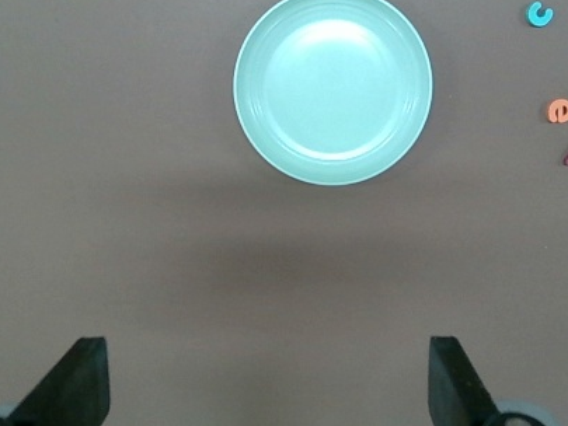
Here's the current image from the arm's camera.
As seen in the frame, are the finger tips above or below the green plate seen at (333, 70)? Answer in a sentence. The finger tips appear below the green plate seen at (333, 70) in the frame.
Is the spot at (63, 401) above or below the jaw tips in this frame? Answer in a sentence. In the frame, the spot at (63, 401) is below the jaw tips.
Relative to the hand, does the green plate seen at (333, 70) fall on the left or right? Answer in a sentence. Pretty sure it's right.
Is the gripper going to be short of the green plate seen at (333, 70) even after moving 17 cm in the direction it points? yes
